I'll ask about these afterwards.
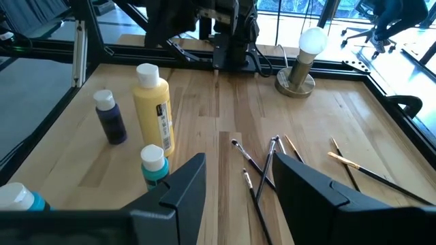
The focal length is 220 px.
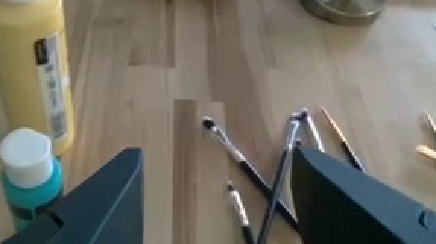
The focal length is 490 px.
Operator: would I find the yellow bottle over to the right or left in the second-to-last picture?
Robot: Left
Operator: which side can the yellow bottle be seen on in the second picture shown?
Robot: Left
